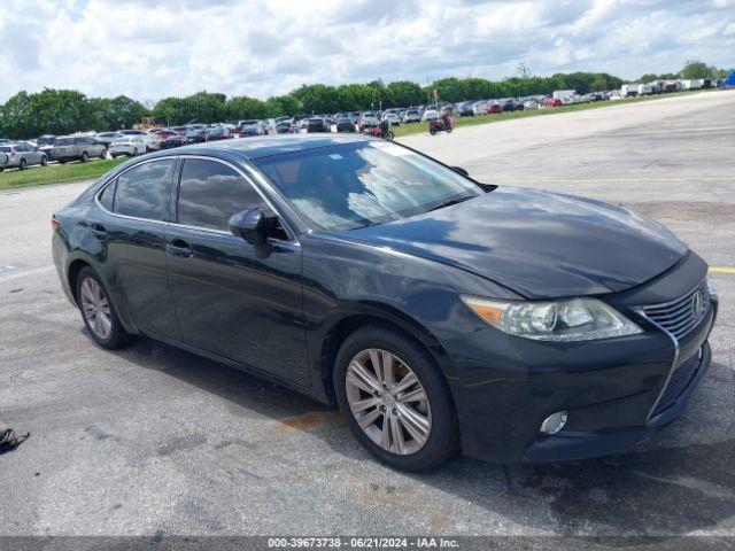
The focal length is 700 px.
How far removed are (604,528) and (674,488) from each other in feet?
1.47

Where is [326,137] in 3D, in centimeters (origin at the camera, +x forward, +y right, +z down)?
(490, -29, -97)

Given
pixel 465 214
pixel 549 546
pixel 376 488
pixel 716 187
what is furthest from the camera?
pixel 716 187

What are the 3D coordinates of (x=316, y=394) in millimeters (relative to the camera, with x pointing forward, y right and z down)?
(3828, -279, 650)

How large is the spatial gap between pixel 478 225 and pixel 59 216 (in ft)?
12.6

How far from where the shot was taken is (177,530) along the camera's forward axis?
10.4ft

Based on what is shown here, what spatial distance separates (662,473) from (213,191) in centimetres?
300

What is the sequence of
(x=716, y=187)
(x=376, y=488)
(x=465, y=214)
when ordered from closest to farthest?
(x=376, y=488) < (x=465, y=214) < (x=716, y=187)

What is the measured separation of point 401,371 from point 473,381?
18.2 inches

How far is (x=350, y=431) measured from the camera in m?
3.80

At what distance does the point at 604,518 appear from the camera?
116 inches

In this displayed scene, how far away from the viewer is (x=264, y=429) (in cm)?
407

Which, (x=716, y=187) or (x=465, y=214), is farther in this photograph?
(x=716, y=187)

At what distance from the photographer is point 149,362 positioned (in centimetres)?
536

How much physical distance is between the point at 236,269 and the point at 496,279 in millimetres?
1654

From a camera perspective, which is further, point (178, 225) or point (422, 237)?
point (178, 225)

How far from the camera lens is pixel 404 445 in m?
3.43

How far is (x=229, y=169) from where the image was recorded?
4348 millimetres

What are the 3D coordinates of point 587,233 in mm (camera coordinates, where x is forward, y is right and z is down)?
(3602, 1131, -216)

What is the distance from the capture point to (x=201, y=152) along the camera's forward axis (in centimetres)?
464

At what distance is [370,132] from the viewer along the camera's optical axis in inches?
1310

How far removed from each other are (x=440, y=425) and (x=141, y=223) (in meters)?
2.75

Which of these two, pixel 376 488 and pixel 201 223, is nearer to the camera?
pixel 376 488
